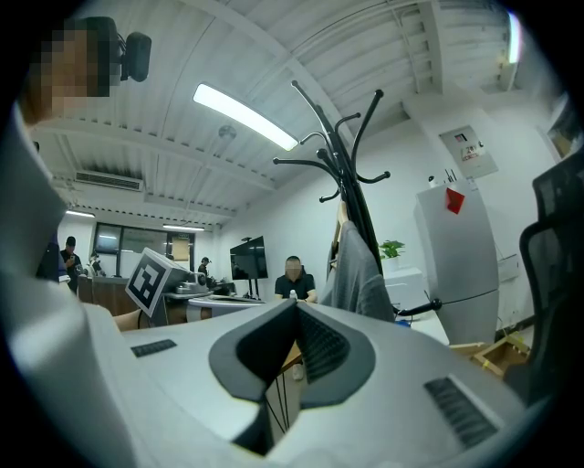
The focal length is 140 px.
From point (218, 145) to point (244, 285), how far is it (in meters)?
2.922

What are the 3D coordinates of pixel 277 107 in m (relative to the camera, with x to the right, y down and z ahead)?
(-0.193, -1.445, 1.258)

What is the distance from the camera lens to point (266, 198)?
2.849 meters

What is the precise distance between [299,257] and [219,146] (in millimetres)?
2062

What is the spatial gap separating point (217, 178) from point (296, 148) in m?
1.562

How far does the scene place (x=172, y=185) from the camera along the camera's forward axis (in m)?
2.143

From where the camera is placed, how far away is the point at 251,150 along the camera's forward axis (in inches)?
72.93

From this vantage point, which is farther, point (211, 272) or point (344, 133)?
point (211, 272)

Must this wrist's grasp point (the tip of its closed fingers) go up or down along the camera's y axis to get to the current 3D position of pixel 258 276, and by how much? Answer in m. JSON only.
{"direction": "down", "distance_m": 0.699}

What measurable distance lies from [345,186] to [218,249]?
4.860 m

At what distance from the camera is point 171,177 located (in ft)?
6.404

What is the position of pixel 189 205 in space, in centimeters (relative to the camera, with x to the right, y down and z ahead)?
(-252.1, -65.4, 279.3)

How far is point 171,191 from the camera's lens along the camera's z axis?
231.6cm

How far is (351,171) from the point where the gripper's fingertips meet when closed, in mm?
340

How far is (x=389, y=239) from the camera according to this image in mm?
1356

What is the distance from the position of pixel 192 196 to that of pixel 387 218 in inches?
144.74

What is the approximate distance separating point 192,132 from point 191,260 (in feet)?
12.596

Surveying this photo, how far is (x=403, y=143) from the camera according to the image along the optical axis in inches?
48.83

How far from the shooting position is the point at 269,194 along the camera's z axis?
2.807 meters

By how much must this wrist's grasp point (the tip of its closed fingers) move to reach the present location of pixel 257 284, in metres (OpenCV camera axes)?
(-0.697, 0.948, 2.385)

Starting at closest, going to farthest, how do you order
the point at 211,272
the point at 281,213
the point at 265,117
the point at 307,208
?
1. the point at 265,117
2. the point at 307,208
3. the point at 281,213
4. the point at 211,272

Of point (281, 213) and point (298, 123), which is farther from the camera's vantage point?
point (281, 213)

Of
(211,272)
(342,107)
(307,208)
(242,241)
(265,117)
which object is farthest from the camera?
(211,272)

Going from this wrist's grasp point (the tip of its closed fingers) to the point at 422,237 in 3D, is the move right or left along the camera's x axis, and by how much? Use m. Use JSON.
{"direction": "right", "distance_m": 1.333}

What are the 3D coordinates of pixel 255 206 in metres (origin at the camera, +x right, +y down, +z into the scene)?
(-0.894, -0.611, 3.088)

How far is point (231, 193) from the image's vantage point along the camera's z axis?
2878 mm

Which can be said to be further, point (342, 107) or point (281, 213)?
point (281, 213)
